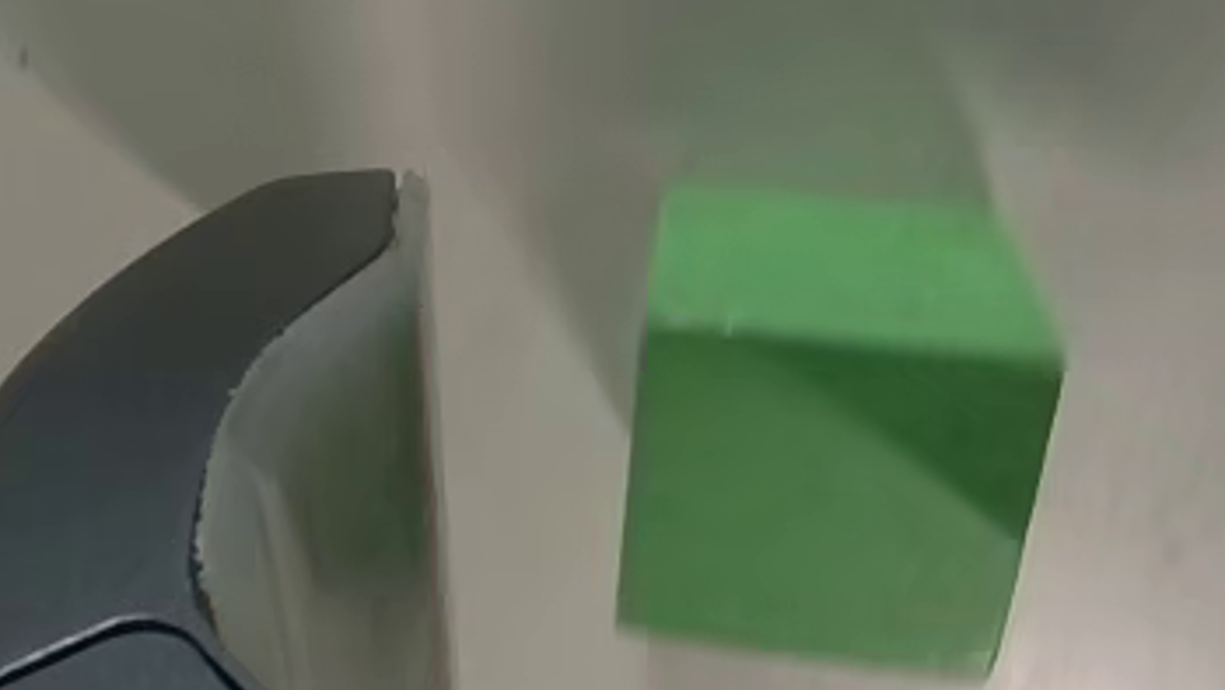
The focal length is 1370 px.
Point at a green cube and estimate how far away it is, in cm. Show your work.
Location: (841, 415)
Opposite edges: (635, 403), (1046, 445)
Apparent size = sqrt((1046 - 635)**2 + (445 - 403)**2) = 413 px
True size ~ 4.0 cm
Distance = focal length * true size / apparent size = 1370 * 4.0 / 413 = 13.3 cm
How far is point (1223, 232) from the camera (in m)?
0.161
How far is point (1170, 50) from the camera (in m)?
0.154
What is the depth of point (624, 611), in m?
0.152
